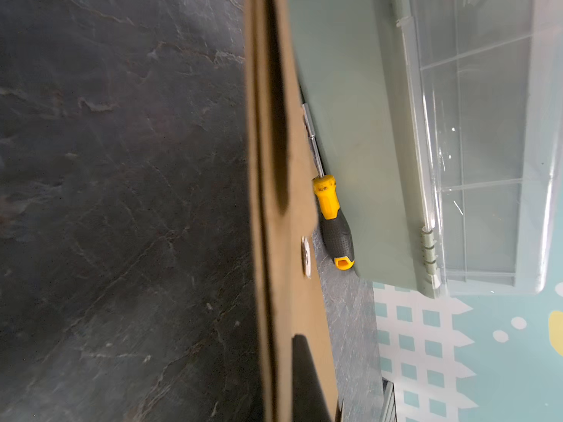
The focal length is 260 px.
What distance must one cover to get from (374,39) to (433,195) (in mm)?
150

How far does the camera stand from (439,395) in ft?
1.683

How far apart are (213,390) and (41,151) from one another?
5.95 inches

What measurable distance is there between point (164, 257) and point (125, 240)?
0.022m

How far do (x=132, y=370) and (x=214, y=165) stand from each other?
0.115m

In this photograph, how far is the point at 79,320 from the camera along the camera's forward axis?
0.109 metres

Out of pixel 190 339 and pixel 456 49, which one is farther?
pixel 456 49

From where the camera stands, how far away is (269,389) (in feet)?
0.230

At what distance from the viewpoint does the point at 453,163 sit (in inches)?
9.38

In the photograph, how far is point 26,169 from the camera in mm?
98

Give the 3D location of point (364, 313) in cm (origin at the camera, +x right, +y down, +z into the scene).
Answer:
(14.1, 16.2, 43.0)

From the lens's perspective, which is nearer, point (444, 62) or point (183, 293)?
point (183, 293)

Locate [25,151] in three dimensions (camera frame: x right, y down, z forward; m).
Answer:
(-0.095, -0.021, 0.098)

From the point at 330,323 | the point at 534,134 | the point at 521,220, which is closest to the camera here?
the point at 534,134

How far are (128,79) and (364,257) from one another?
31.3cm

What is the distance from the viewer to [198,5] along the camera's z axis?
0.168m

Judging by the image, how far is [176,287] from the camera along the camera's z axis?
0.147m

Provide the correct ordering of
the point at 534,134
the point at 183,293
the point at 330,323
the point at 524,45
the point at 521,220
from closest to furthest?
the point at 183,293 < the point at 524,45 < the point at 534,134 < the point at 521,220 < the point at 330,323

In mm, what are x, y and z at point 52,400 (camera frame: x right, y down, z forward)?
(-88, 68, 101)

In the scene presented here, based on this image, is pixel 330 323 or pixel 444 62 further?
pixel 330 323

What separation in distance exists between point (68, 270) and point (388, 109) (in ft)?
0.803

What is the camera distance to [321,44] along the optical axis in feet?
0.760

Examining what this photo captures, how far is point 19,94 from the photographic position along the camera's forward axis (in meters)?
0.097
